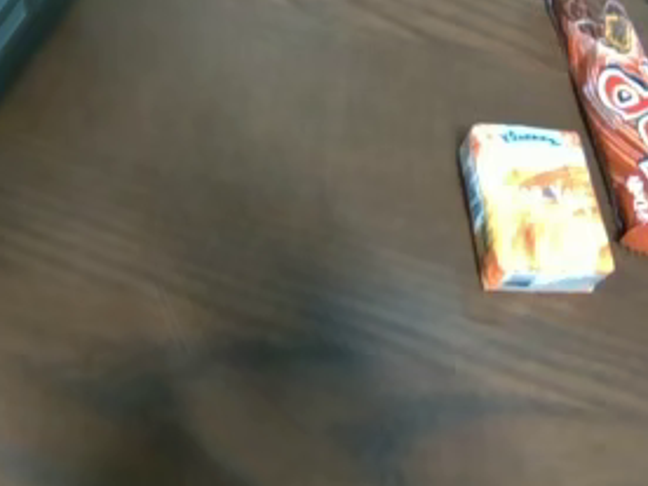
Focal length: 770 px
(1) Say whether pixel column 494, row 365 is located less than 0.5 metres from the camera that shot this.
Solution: yep
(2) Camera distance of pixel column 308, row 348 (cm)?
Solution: Around 30.9 centimetres.
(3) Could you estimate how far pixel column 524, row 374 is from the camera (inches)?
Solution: About 12.7 inches.
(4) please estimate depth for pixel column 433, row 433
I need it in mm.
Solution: I'd estimate 304 millimetres.
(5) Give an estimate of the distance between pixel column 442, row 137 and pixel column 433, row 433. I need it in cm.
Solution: It's about 14.2 centimetres.
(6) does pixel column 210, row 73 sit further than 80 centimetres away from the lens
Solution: nope
